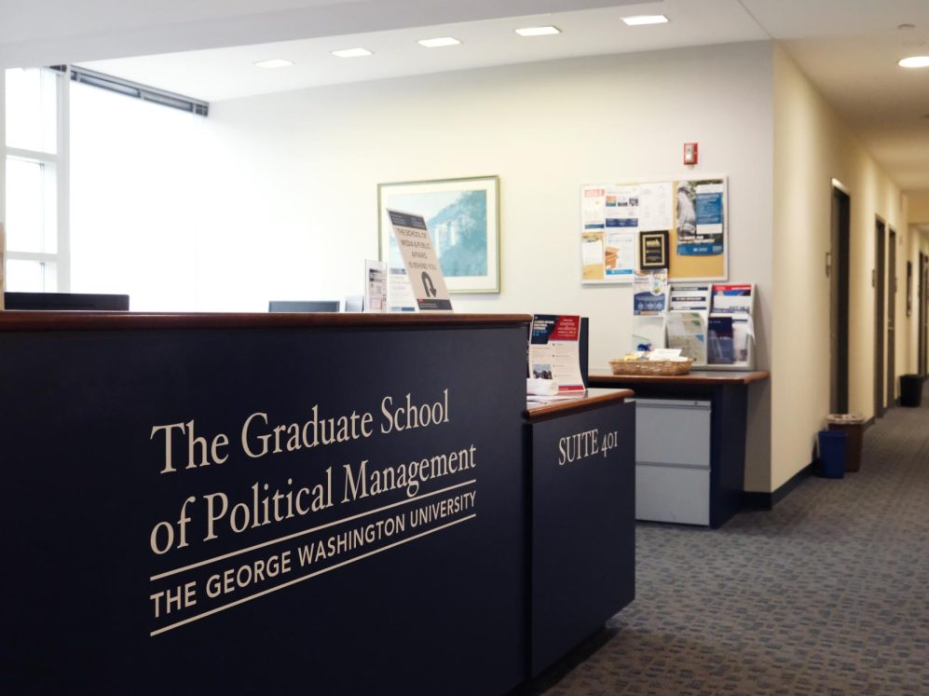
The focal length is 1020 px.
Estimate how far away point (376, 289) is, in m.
3.451
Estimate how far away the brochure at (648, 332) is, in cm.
609.0
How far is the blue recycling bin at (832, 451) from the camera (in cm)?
723.8
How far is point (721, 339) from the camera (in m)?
5.949
